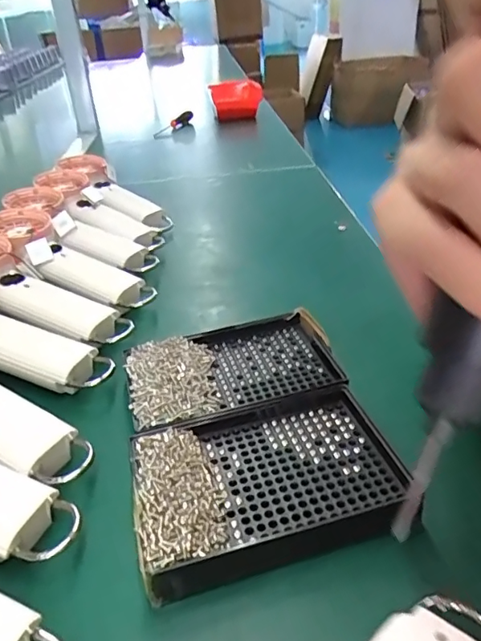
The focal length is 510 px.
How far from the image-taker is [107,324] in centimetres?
39.9

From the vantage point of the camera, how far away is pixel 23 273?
43.6 cm

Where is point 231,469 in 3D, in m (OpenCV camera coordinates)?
(-0.005, 0.081, 0.276)

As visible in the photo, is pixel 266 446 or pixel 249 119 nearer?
pixel 266 446

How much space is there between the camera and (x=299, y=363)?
0.35 m

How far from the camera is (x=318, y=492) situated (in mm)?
260

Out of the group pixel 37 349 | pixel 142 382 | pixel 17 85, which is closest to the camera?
pixel 142 382

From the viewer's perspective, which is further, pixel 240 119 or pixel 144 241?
pixel 240 119

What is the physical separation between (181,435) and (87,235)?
0.974ft

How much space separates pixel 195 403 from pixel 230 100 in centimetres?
100.0

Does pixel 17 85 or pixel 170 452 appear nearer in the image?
pixel 170 452

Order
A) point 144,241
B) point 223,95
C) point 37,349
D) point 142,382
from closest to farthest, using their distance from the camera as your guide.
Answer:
point 142,382 → point 37,349 → point 144,241 → point 223,95

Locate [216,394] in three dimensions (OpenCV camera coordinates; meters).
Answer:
(-0.015, 0.047, 0.327)

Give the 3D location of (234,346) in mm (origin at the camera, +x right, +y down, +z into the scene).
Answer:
(-4, 19, 372)

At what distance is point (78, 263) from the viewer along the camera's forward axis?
47.1 cm

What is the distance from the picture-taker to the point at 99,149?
105.9 centimetres

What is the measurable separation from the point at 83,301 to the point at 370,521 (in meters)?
0.29

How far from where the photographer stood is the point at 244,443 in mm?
292

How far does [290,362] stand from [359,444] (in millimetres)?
84

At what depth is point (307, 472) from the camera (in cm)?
27.2

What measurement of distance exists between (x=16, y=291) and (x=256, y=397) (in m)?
0.23

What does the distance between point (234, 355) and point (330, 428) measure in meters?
0.09

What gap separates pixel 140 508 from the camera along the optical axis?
247 millimetres
